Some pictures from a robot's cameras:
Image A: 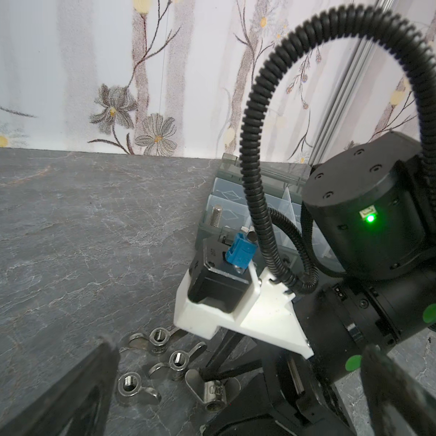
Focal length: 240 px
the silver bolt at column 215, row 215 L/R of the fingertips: Left
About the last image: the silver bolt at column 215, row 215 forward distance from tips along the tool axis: 265 mm
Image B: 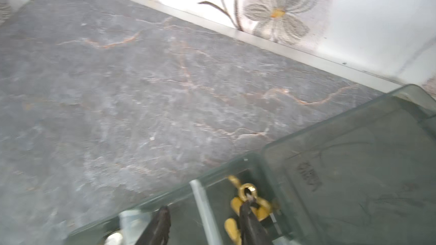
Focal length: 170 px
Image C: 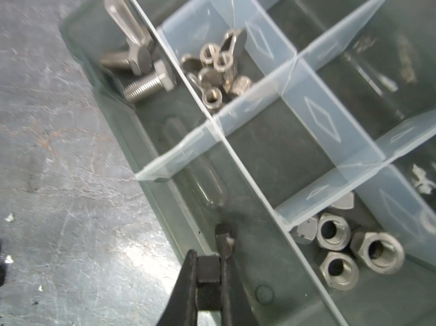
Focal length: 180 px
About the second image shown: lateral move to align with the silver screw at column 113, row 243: Left: 75 mm
